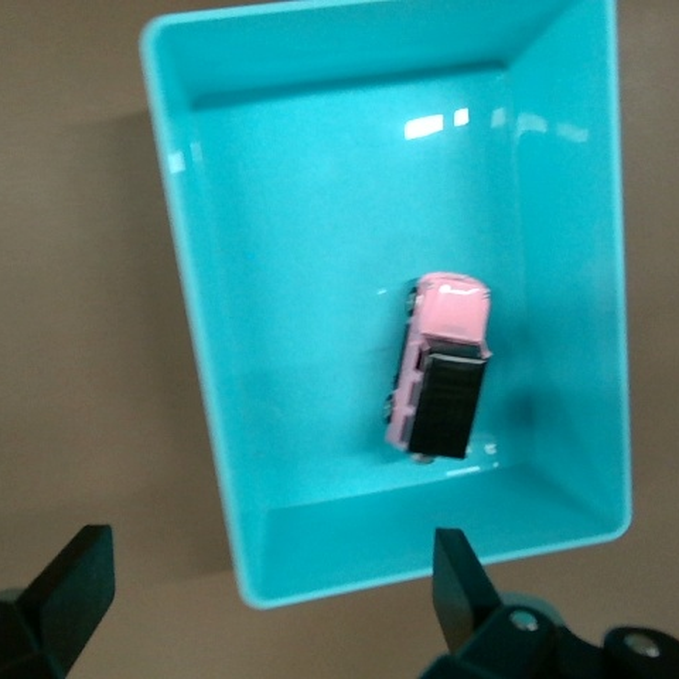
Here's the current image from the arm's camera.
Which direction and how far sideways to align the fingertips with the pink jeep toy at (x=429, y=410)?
It's 8.3 centimetres to the right.
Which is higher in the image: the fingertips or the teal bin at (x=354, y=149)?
In the image, the teal bin at (x=354, y=149) appears higher than the fingertips.
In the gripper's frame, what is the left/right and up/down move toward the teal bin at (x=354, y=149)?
Move 3.7 centimetres to the right and 15.7 centimetres up.
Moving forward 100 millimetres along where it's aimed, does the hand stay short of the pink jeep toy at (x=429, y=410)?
yep
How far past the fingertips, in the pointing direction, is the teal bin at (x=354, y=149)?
Approximately 19.2 centimetres.
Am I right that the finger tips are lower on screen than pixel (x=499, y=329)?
Yep.
